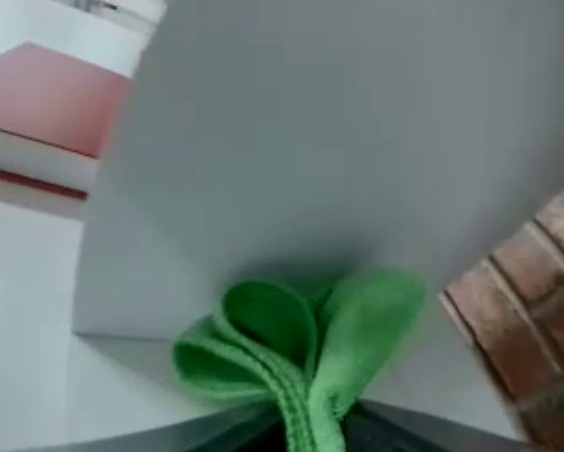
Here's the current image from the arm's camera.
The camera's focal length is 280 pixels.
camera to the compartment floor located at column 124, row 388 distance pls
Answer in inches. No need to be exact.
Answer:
Around 4 in.
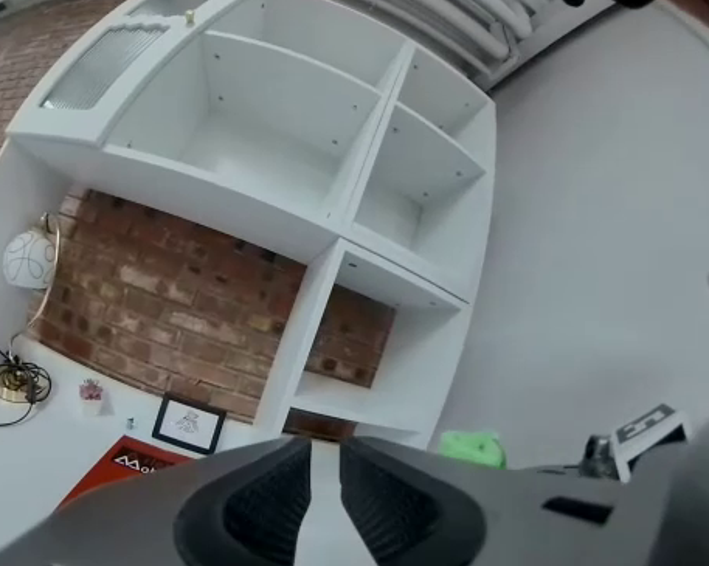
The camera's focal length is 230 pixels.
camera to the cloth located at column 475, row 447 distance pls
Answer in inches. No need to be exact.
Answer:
Around 7 in.
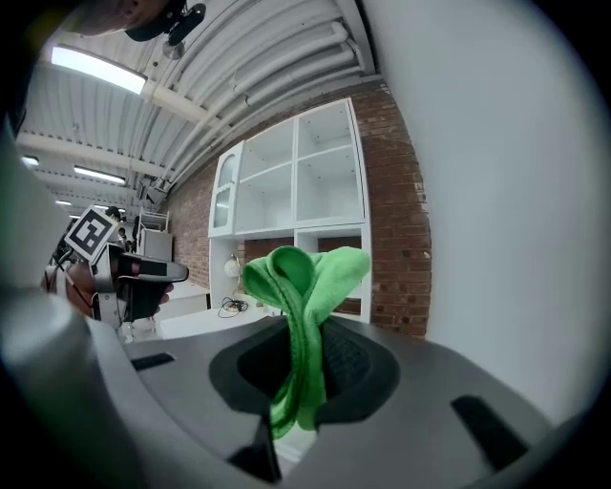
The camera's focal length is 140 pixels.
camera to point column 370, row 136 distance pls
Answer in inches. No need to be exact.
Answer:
Around 30 in.
